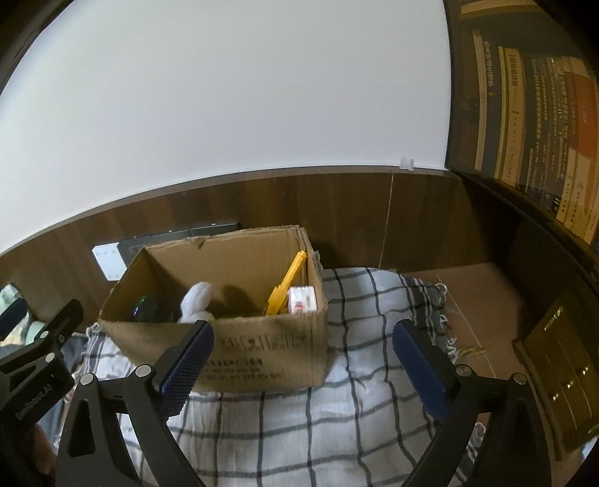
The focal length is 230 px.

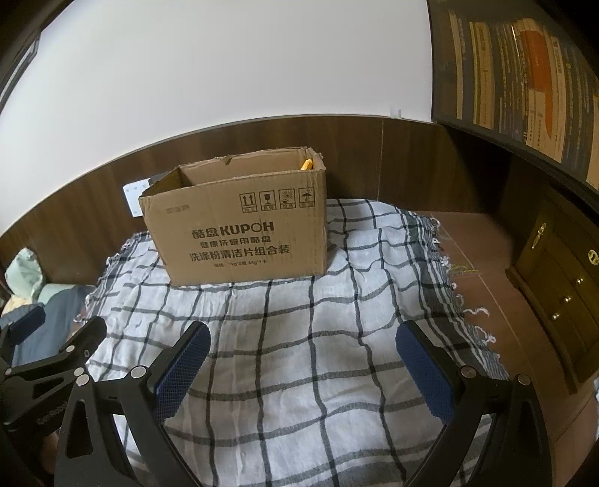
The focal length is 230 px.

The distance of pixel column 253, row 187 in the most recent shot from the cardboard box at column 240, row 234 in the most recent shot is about 0.063 meters.
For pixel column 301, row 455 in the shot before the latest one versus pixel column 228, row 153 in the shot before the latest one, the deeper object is pixel column 228, row 153 in the shot before the latest one.
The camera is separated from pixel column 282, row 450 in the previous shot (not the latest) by 0.193 meters.
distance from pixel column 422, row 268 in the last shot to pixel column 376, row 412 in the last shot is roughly 0.219 meters
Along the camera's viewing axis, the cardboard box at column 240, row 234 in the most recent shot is 0.269 meters out.
